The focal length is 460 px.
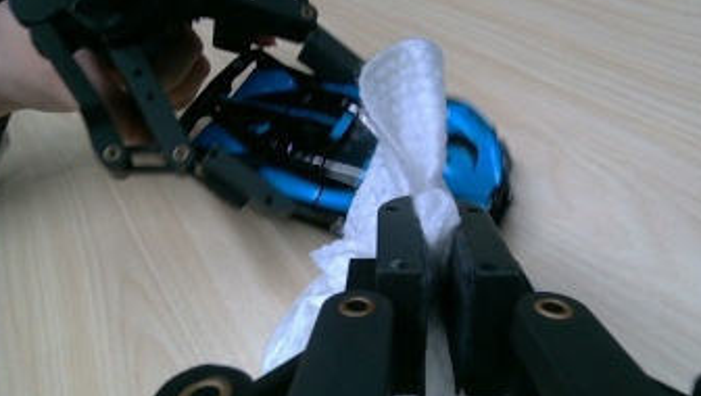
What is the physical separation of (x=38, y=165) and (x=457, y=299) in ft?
1.179

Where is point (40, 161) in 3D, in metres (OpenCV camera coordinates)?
(-0.224, -0.026, 0.345)

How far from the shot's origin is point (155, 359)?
19.3 cm

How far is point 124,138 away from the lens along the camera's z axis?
0.584 feet

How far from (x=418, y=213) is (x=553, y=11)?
0.219 metres

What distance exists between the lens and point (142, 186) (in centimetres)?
27.9

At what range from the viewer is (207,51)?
1.227ft

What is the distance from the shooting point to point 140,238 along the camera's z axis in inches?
9.76

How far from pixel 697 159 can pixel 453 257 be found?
141 millimetres

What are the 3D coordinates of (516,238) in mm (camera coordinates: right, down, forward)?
(64, 16, 170)

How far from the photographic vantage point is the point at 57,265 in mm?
258

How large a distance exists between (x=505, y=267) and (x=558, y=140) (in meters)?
0.142

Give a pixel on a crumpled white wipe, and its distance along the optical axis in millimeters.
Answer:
(407, 107), 117 millimeters

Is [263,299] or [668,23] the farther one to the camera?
[668,23]

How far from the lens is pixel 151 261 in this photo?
0.233 m

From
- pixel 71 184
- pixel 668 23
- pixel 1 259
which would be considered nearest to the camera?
pixel 668 23

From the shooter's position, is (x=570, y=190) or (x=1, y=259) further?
(x=1, y=259)

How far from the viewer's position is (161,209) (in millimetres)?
258
